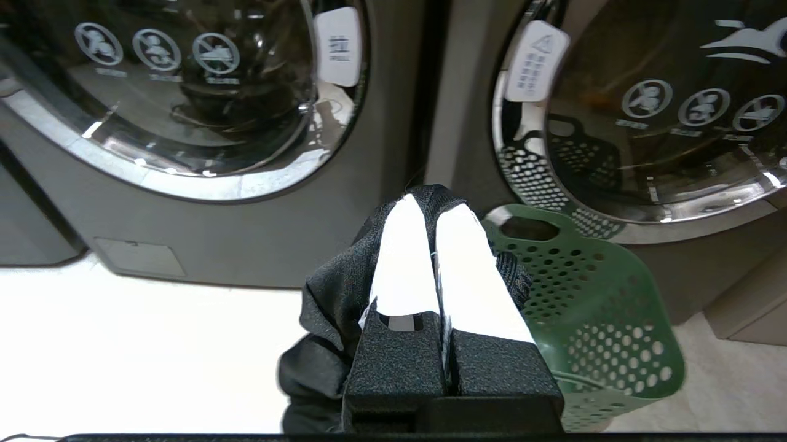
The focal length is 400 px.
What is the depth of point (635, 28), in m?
0.447
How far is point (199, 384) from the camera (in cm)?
77.0
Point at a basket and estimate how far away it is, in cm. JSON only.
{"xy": [590, 307], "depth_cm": 75.7}
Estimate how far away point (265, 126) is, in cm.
59.5
